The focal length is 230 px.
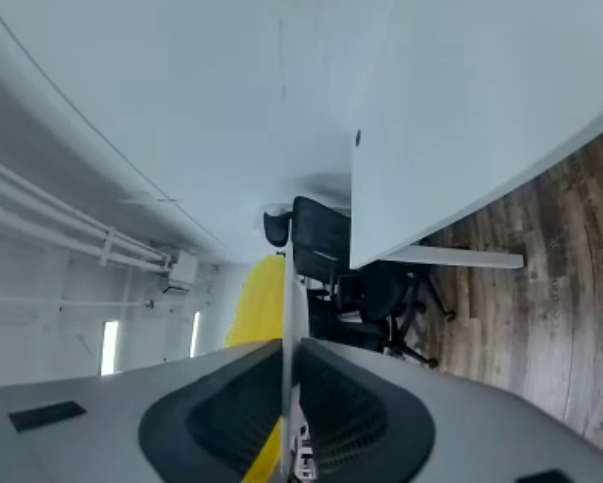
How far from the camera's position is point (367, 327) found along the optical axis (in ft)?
4.775

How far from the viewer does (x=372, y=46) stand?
586 mm

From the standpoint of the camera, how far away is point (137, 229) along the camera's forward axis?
3.353m

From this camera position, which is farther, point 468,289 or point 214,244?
point 214,244

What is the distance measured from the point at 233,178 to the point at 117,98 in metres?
0.876

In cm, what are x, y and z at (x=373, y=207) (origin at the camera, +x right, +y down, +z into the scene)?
(20.9, -9.7, 65.3)

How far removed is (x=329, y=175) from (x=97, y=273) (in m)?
3.397

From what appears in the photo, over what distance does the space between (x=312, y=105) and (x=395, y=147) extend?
53.2 cm

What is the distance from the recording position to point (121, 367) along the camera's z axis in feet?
9.953

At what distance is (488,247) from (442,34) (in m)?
1.144

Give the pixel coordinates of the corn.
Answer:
[253,302]

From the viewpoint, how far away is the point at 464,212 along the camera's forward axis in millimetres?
279

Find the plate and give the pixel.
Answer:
[287,296]

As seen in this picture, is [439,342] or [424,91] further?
[439,342]

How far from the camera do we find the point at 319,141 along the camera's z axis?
1.103m

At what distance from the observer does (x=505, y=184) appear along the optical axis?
19.9 cm

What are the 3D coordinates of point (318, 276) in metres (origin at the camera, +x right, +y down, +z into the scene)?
(0.177, 0.370, 2.418)

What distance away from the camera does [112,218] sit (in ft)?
9.562

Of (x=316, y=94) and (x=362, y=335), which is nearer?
(x=316, y=94)
